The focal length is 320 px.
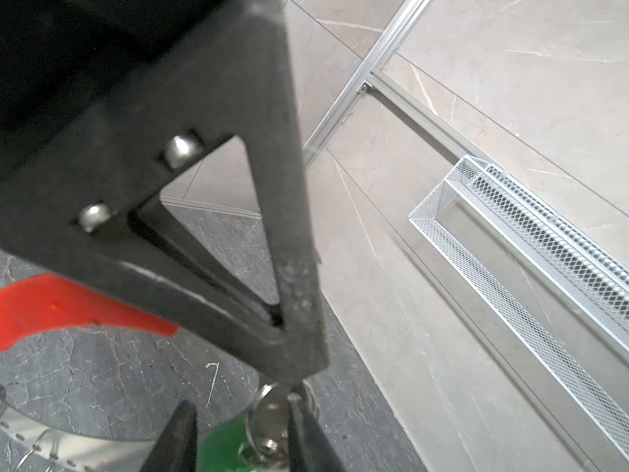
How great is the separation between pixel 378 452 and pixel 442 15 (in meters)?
0.833

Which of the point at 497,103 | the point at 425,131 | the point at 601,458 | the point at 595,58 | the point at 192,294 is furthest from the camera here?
the point at 425,131

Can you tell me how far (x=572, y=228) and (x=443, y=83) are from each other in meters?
0.351

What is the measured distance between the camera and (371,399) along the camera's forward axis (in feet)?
2.263

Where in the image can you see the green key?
[223,454]

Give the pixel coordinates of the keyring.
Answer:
[33, 471]

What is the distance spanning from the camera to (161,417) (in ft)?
1.231

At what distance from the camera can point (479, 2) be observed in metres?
0.719

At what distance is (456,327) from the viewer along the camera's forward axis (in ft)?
2.253

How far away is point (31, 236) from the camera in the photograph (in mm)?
51

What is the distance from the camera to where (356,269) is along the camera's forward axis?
81.5 cm

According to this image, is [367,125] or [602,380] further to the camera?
[367,125]

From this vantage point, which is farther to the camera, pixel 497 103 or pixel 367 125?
pixel 367 125

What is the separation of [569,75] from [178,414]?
0.762 meters

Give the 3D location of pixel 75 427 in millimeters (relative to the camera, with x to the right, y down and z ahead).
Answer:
(-263, 200, 304)

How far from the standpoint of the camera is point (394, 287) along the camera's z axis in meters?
0.760

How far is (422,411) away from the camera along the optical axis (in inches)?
27.68

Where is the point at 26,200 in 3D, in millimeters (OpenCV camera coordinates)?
(-51, -6, 47)

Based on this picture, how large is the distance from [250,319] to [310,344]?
0.65 inches
